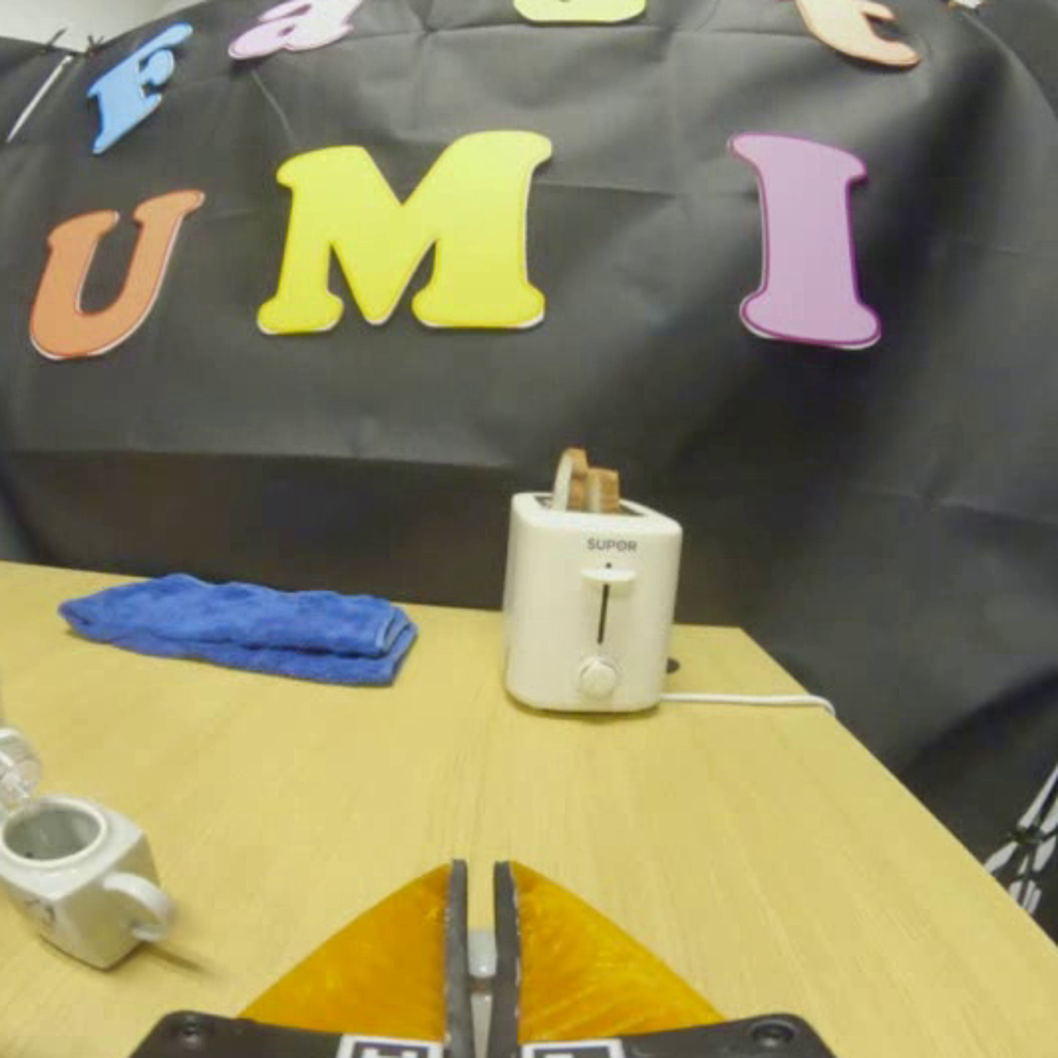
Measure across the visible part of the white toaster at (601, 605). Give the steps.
Actual size ≈ 13.0 cm
Edge pixels: (503, 596), (674, 613)
Size in pixels = sqrt((674 - 503)^2 + (613 - 596)^2) = 172 px
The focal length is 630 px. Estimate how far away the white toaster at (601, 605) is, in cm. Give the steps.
Depth = focal length * actual size / size in pixels = 630 * 13.0 / 172 = 47.6 cm
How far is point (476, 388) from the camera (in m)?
0.65
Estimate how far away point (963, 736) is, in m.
0.59
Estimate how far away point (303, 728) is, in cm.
42.6
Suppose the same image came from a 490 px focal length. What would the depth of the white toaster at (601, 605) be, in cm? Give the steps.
Depth = focal length * actual size / size in pixels = 490 * 13.0 / 172 = 37.0 cm
